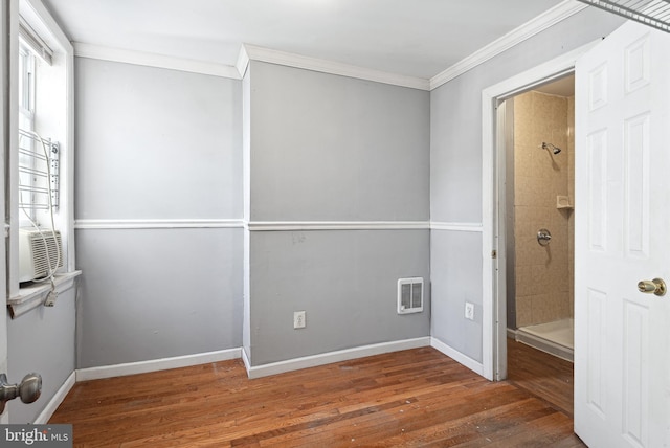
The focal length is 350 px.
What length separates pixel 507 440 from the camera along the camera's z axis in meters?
1.78

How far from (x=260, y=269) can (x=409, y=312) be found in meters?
1.34

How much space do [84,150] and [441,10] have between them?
246 centimetres

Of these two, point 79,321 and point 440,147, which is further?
point 440,147

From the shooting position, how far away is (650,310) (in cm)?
136

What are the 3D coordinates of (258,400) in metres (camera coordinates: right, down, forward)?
(-0.48, 1.10, 2.17)

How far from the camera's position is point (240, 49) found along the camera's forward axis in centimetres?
245

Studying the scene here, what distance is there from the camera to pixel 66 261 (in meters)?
2.24

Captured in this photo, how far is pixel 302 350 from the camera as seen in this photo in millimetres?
2613

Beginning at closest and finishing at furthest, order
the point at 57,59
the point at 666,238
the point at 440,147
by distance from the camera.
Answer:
the point at 666,238 < the point at 57,59 < the point at 440,147

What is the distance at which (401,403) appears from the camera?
2.13m

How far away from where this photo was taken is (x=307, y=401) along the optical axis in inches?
84.7

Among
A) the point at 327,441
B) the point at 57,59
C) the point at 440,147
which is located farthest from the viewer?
the point at 440,147

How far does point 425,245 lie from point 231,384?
1867 millimetres

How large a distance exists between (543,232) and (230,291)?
299 centimetres

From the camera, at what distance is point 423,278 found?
3.03m

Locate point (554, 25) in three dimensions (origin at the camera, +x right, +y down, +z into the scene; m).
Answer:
(1.26, -1.14, 2.00)

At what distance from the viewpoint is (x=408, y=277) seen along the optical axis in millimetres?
2975

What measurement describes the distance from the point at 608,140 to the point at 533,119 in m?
2.04

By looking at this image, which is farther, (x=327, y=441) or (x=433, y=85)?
(x=433, y=85)

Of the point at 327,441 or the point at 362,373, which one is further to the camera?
the point at 362,373

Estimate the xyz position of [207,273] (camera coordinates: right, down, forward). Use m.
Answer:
(-0.98, 0.38, 2.68)

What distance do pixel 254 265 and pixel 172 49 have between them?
5.32ft
